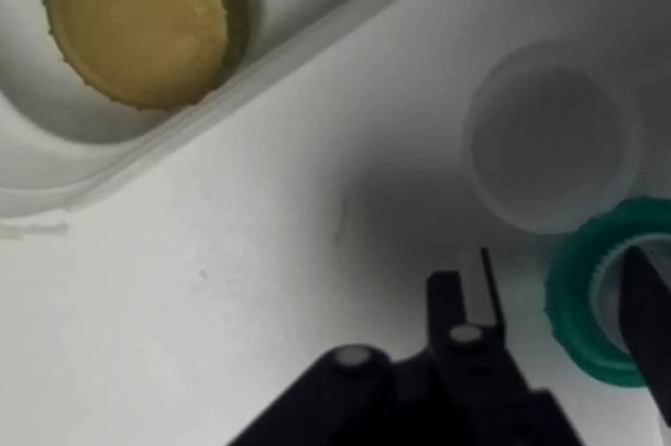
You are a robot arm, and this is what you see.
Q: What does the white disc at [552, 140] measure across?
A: 41 mm
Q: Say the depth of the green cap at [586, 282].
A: 174 mm
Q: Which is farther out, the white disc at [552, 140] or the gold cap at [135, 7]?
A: the white disc
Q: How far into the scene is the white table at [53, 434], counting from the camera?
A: 183 mm
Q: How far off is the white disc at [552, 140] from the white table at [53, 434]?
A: 140 mm
